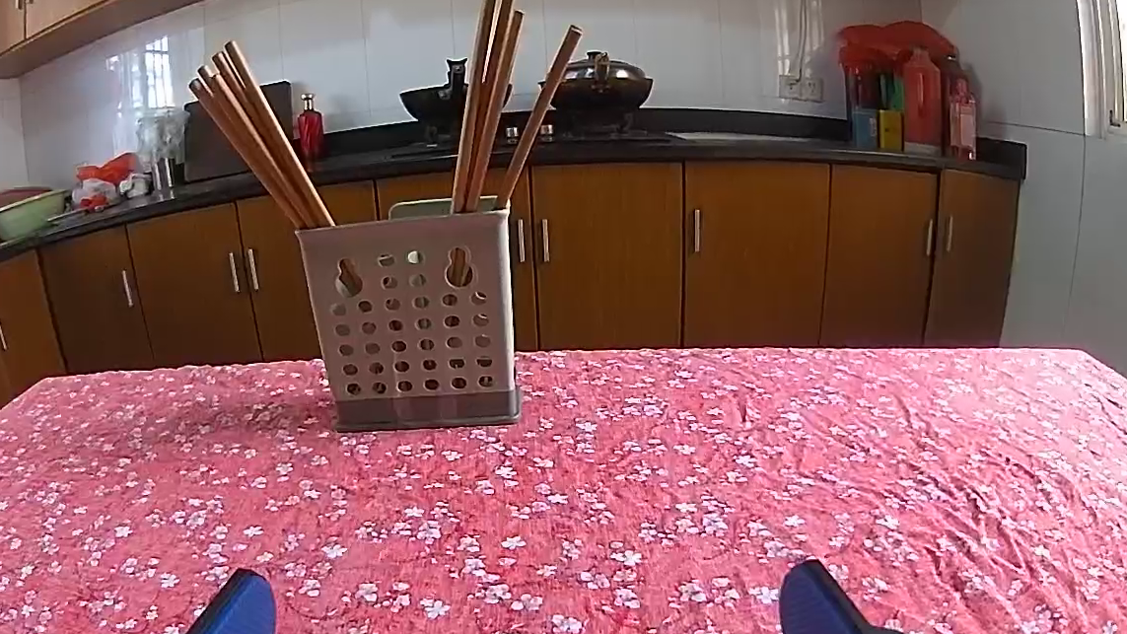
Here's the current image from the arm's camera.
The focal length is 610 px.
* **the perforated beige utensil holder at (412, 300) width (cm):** 13
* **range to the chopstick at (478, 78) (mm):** 299
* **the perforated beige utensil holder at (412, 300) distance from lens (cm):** 37
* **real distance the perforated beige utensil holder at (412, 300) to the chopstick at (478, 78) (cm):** 14
